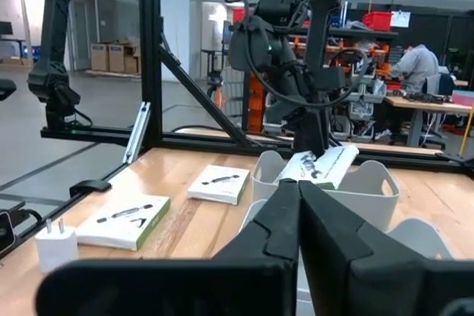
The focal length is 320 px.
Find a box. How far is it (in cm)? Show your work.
Position in the image: (99, 56)
Endpoints: (100, 44), (100, 70)
Apparent span = 70 − 44 = 26 px
Physical span ≈ 38.8 cm
Depth = focal length × physical span ÷ apparent span = 320 × 38.8 ÷ 26 = 477.5 cm
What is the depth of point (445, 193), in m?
0.61
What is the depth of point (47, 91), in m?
0.72
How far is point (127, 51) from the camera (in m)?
4.87
